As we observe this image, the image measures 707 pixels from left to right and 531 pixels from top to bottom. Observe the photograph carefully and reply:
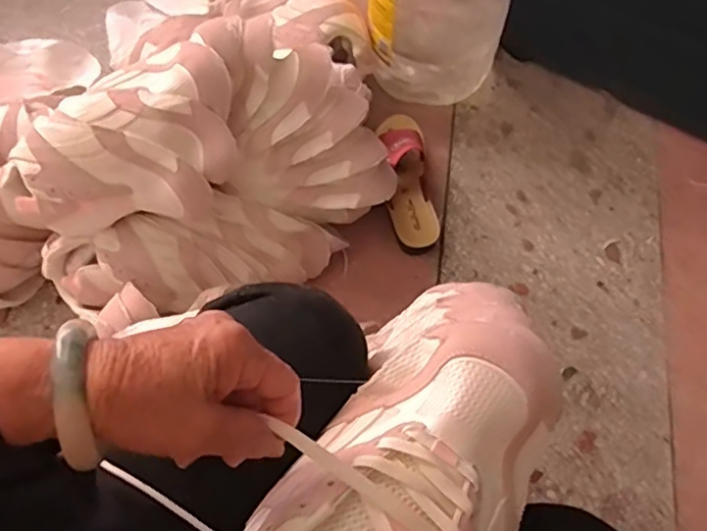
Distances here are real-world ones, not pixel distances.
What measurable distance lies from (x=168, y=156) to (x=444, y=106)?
49.0 centimetres

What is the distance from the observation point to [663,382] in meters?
0.818

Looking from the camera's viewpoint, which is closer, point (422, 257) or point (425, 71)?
point (422, 257)

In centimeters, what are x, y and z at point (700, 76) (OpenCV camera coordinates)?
(54.4, -29.7, 94.5)

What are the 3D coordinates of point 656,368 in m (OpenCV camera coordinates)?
(0.416, 0.141, 0.827)

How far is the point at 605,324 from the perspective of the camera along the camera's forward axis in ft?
2.804

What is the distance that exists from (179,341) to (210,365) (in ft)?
0.059

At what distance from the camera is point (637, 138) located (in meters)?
0.955

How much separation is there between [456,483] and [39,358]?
21.4cm

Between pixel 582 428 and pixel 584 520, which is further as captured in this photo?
pixel 582 428

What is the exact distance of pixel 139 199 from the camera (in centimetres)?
67.9

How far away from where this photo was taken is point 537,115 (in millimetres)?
987

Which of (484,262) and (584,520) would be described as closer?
(584,520)

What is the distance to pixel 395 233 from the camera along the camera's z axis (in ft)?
2.867

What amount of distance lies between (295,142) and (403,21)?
0.356m

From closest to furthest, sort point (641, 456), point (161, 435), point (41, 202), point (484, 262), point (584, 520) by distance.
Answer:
point (161, 435) < point (584, 520) < point (41, 202) < point (641, 456) < point (484, 262)

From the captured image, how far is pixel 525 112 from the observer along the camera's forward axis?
98.9 cm

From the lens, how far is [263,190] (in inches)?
29.63

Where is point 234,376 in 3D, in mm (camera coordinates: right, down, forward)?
(-54, 51, 277)

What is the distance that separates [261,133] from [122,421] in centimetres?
52.1

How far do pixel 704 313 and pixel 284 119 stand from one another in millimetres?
653

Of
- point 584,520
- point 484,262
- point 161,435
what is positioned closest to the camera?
point 161,435

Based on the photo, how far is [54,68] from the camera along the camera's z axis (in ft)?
3.122
